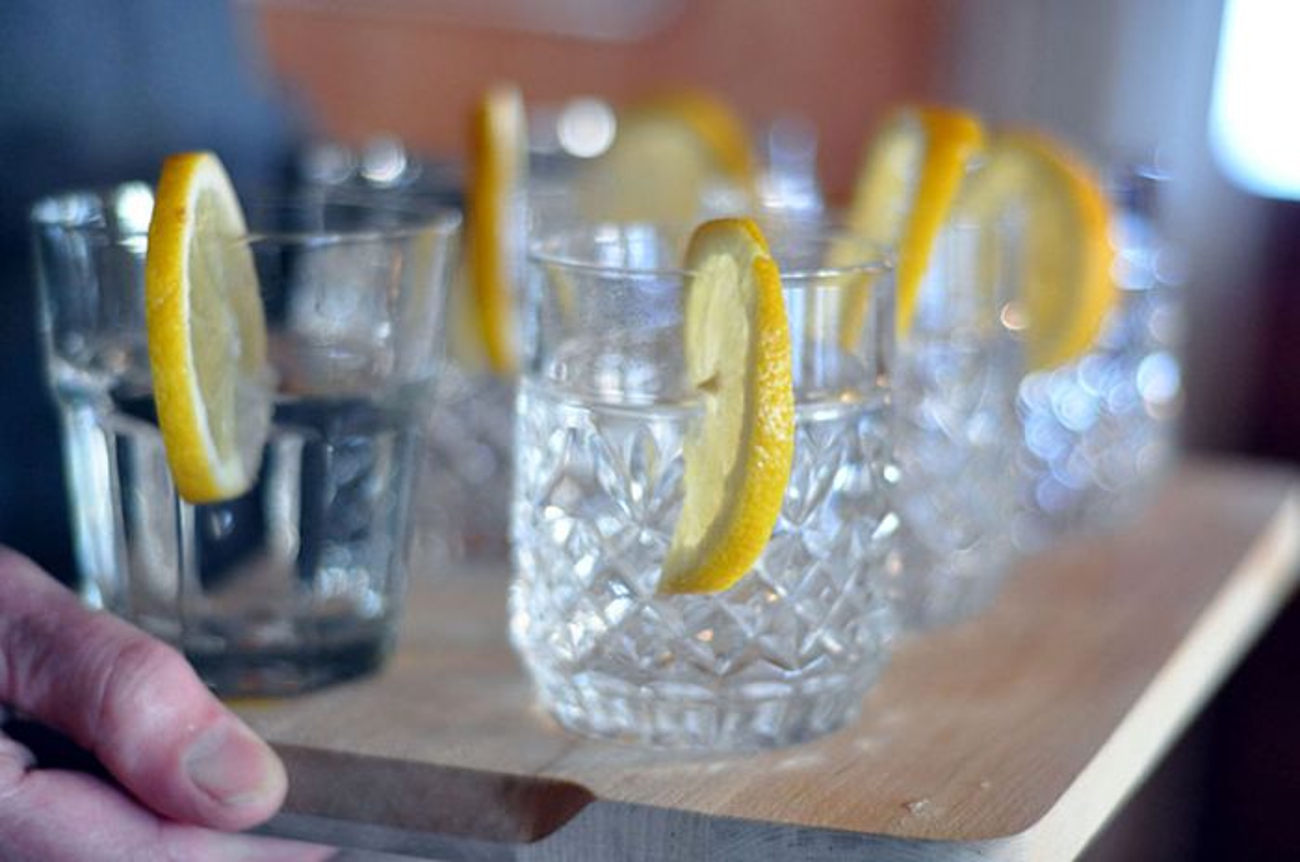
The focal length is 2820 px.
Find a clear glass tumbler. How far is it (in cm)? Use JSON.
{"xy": [634, 500], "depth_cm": 50.9}
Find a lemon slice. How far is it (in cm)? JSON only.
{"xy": [730, 409], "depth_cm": 49.0}
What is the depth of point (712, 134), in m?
0.640
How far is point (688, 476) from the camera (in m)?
0.500
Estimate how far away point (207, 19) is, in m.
0.655
